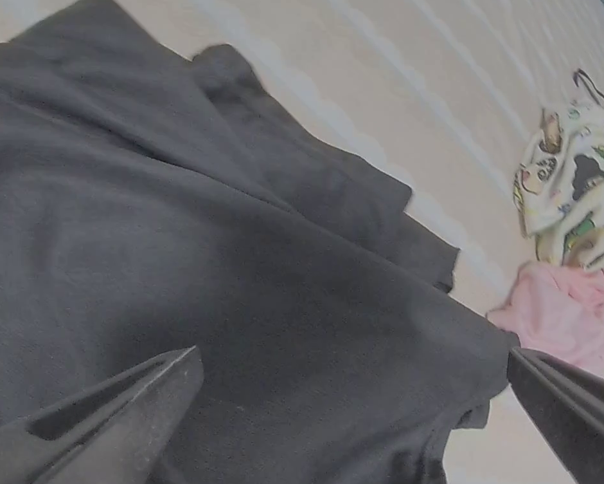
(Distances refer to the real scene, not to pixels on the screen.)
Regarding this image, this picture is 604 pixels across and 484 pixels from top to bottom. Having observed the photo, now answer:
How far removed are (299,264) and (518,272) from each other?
212 mm

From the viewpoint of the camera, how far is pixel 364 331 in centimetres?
17.0

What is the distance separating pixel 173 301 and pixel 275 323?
0.045 m

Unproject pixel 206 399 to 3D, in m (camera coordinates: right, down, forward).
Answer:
(-0.042, 0.068, 0.140)

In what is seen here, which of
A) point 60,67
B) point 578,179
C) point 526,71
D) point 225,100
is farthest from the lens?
point 526,71

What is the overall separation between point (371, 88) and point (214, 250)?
0.473 ft

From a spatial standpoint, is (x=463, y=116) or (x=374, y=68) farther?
(x=463, y=116)

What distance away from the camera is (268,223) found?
0.150 meters

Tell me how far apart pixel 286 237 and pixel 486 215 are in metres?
0.177

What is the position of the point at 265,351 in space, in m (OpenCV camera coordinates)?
(-0.017, 0.048, 0.147)

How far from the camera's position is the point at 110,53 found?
11.8 cm

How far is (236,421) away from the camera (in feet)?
0.466

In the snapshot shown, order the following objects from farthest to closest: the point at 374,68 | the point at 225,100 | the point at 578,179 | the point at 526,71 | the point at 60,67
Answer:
the point at 526,71 → the point at 578,179 → the point at 374,68 → the point at 225,100 → the point at 60,67

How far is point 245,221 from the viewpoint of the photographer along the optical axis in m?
0.147

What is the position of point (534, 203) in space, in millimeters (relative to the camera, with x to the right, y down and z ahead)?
(202, -29, 247)

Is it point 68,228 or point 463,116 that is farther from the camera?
point 463,116

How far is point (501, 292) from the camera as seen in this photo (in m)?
0.243

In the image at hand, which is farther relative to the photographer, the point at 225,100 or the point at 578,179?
the point at 578,179

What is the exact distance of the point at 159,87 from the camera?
0.127 meters

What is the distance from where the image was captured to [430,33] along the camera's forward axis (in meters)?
0.228

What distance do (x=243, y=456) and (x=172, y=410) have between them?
0.076 metres

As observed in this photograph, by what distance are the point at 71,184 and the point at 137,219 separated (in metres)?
0.030

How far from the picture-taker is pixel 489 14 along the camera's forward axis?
27.1 centimetres
